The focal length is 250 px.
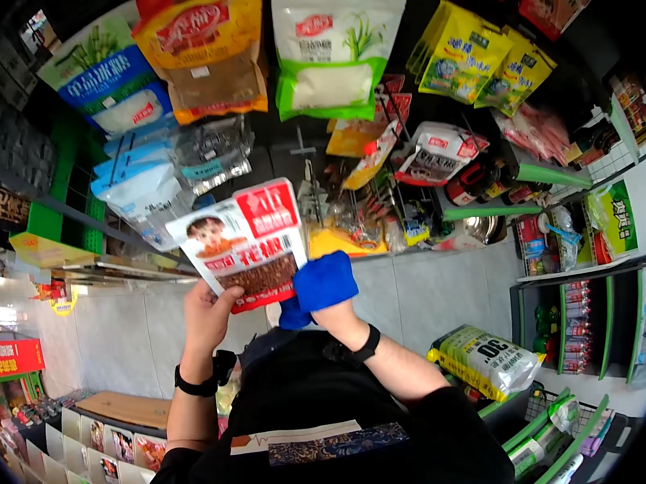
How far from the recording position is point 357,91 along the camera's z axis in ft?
0.952

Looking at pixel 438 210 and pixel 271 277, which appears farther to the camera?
pixel 438 210

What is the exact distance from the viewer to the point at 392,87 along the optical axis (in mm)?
464

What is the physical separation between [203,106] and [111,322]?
1.415m

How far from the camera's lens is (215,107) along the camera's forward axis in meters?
0.301

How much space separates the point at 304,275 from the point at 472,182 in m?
0.602

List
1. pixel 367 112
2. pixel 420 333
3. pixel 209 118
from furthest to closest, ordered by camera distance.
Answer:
pixel 420 333
pixel 209 118
pixel 367 112

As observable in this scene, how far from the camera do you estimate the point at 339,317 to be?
34.0cm

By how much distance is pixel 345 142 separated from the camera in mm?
574

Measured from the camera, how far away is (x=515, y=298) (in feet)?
4.453

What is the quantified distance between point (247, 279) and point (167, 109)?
0.922ft

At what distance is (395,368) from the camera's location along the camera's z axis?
1.113ft

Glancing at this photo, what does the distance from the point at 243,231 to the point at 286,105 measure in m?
0.178

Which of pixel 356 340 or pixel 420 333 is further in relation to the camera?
pixel 420 333

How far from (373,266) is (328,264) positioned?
112.5cm

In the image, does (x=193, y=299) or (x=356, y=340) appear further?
(x=356, y=340)

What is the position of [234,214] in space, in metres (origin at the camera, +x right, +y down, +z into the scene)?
(-0.089, -0.028, 0.239)

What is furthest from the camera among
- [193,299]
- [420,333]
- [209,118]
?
[420,333]

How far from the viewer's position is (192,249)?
0.247 meters

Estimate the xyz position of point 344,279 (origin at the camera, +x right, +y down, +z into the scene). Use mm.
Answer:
(29, 49, 328)

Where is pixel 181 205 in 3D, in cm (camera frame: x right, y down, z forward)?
(-31.8, -8.2, 49.0)

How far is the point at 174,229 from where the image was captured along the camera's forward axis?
0.221 metres

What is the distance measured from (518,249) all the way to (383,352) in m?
1.797
